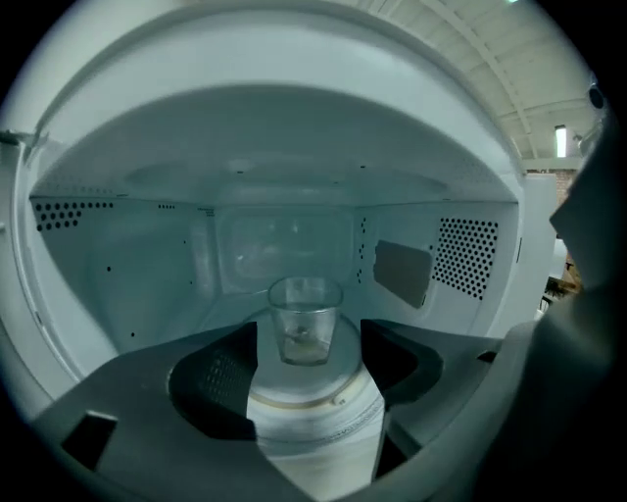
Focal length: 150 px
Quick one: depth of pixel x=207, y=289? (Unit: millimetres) 226 mm
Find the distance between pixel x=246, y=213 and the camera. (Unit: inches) 9.8 in
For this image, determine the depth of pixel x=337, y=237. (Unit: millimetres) 293 mm
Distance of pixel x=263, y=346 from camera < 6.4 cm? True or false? false
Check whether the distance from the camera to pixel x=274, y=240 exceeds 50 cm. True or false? false
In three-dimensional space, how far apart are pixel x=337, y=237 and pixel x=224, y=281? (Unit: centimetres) 23.8 cm
